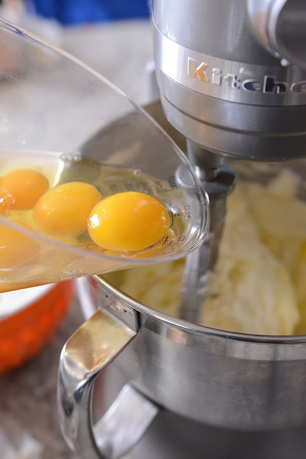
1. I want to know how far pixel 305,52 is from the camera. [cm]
approximately 27.0 cm
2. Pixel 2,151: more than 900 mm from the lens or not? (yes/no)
no
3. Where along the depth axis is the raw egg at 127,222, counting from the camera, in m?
approximately 0.352 m
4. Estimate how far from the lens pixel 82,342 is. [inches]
approximately 13.4 in
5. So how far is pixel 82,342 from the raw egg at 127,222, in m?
approximately 0.060 m
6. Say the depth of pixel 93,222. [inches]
approximately 14.1 in
